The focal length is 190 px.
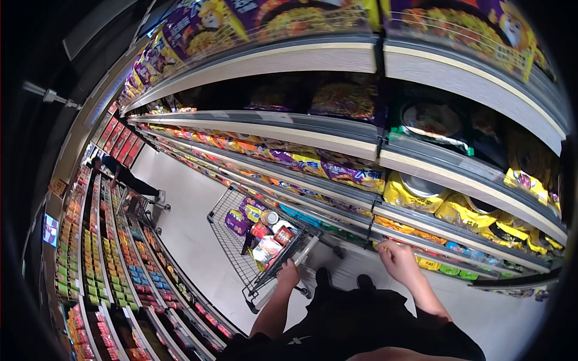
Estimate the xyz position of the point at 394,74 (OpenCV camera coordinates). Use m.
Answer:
(0.114, -0.119, 0.155)

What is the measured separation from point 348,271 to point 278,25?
1592 mm

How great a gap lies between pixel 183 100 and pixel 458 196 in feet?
3.425

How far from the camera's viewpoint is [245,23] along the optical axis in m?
0.197

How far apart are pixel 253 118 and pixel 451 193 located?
0.567 metres

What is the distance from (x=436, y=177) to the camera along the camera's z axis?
0.255 meters

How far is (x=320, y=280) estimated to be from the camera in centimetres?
139.5

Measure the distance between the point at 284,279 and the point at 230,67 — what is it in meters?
0.670

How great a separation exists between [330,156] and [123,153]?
17.077ft

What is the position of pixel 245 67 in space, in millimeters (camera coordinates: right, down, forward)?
(-77, -191, 260)

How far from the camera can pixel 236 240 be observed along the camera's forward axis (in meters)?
1.296

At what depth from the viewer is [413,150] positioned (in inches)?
11.03

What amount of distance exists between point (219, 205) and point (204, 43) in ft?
3.848

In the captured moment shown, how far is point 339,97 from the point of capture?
0.327 m

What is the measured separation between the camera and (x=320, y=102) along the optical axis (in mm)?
352

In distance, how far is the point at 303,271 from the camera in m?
1.509

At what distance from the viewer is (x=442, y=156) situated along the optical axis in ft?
0.825

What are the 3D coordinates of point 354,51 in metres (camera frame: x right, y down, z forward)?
(0.070, -0.145, 0.158)
